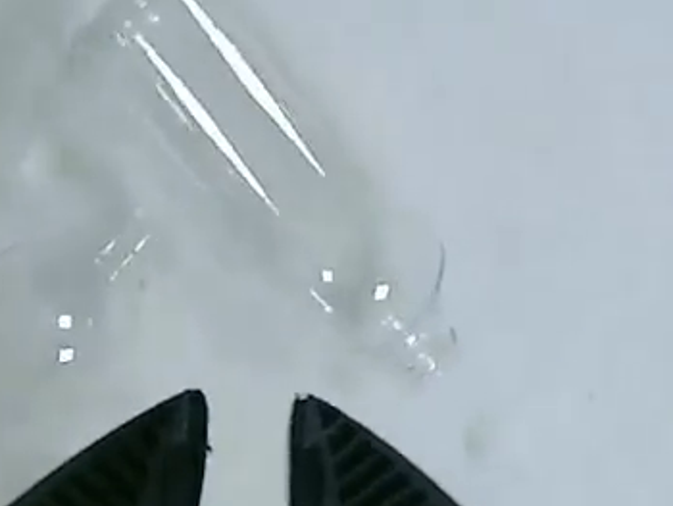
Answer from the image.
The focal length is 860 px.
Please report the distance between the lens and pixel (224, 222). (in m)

About 0.217 metres

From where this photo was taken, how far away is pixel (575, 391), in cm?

About 23.9 centimetres

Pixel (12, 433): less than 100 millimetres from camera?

No

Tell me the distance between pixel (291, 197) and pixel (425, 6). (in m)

About 0.056 metres

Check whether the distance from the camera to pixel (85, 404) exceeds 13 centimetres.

Yes

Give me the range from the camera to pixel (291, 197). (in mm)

About 219 millimetres

